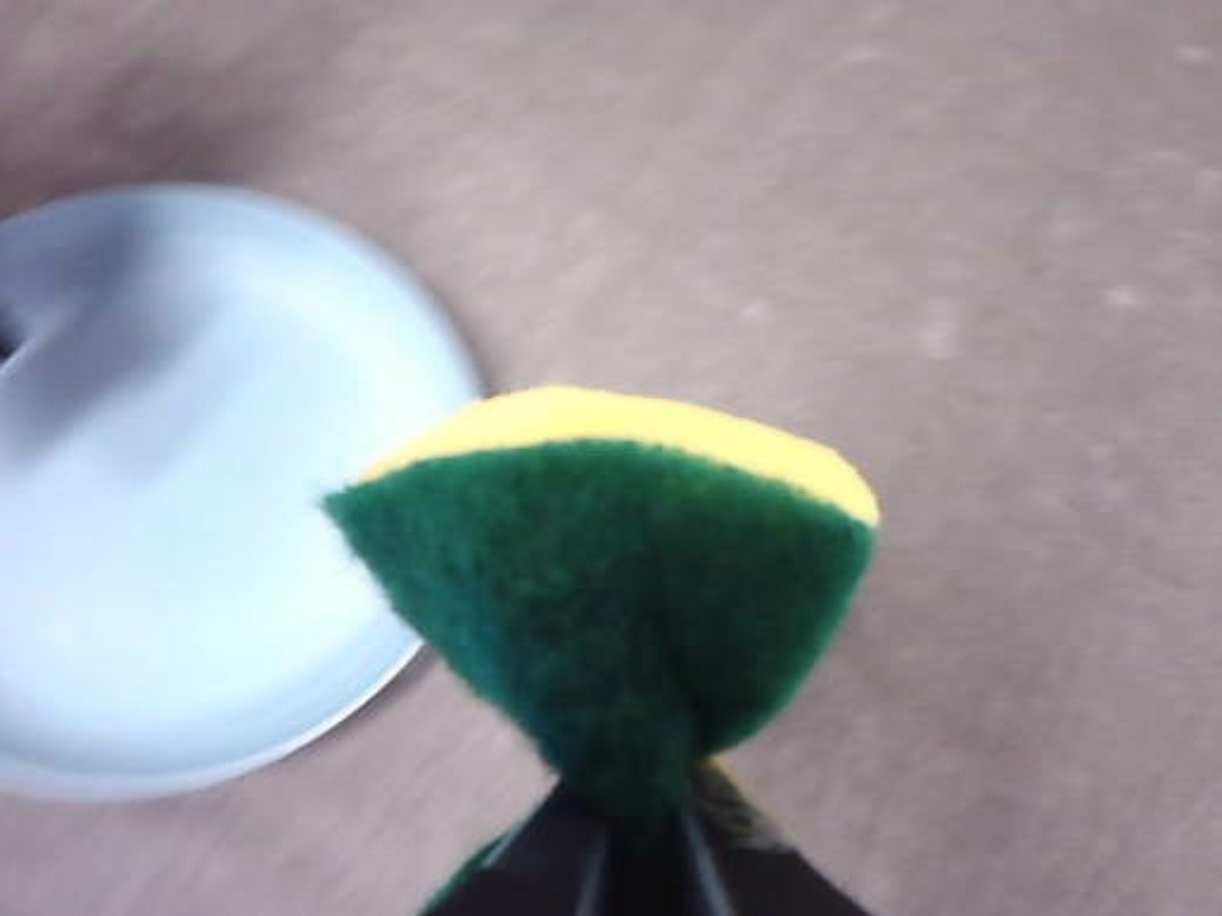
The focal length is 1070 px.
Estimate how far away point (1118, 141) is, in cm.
47.3
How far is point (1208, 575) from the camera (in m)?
0.410
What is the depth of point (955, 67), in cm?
47.1
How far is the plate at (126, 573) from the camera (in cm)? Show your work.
Real size ≈ 20.1 cm
Edges: (83, 800), (230, 188)
Size in the image = √((230 - 83)² + (800 - 188)²) = 629 px
Depth = focal length × real size / size in the image = 1070 × 20.1 / 629 = 34.2 cm
